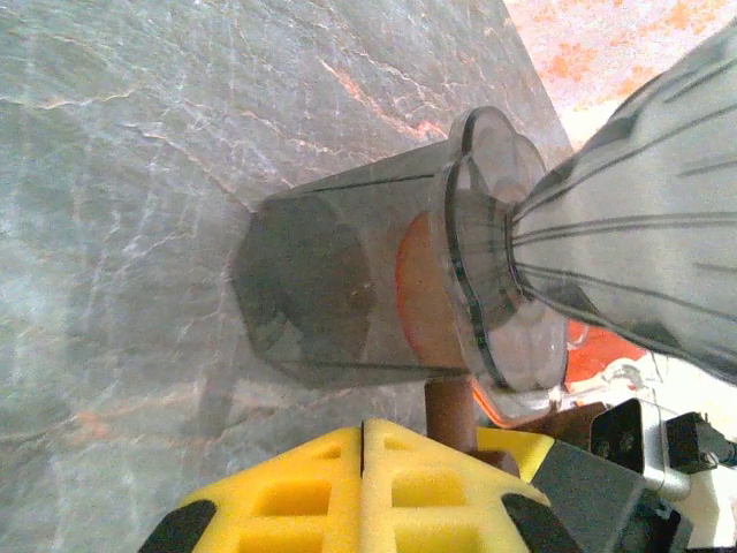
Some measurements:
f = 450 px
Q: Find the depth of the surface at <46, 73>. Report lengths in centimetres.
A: 13.8 centimetres
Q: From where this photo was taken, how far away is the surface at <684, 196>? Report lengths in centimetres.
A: 9.0 centimetres
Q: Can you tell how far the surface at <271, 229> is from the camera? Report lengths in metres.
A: 0.180 metres
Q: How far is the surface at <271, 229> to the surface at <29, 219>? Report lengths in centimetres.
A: 7.8 centimetres
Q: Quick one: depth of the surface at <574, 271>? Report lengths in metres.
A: 0.113 metres
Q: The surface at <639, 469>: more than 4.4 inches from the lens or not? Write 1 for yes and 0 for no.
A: 1
